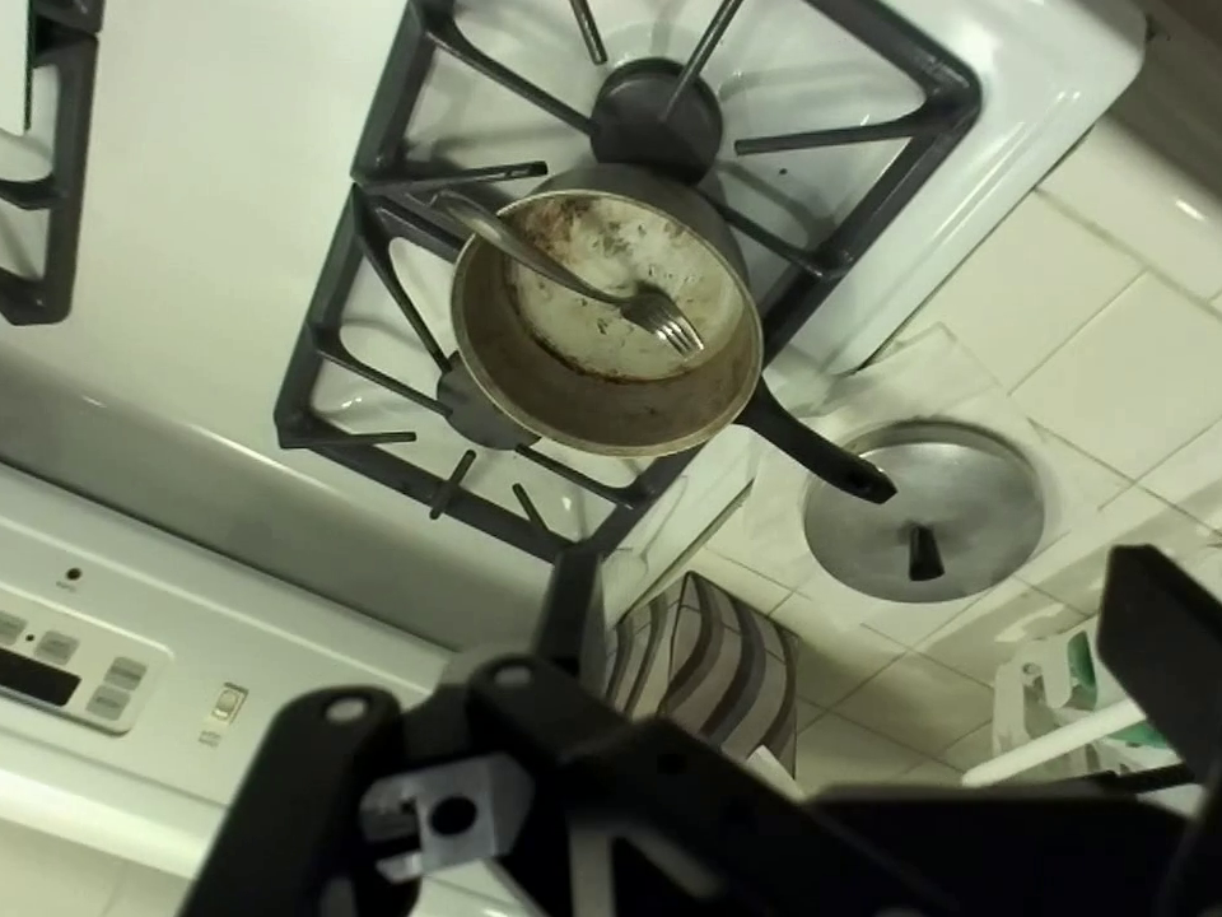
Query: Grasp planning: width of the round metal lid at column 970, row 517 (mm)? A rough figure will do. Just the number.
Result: 156
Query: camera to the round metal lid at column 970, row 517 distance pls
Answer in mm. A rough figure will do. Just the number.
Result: 600
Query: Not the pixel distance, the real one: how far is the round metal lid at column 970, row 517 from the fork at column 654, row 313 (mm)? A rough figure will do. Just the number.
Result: 245
